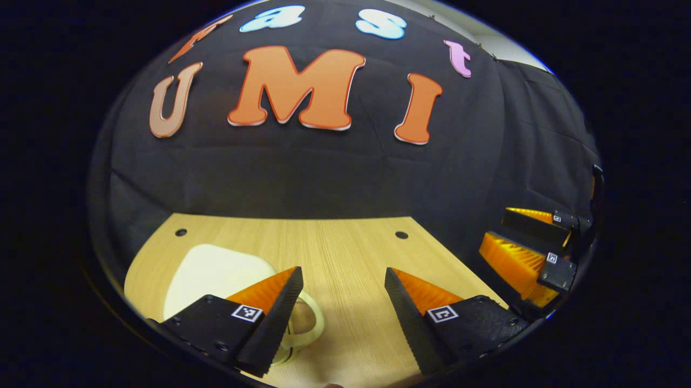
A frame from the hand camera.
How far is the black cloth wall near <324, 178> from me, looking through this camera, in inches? 23.8 in, roughly.
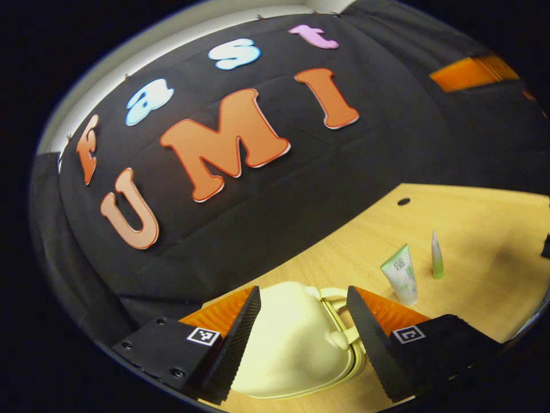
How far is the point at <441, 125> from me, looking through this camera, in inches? 25.9 in, roughly.
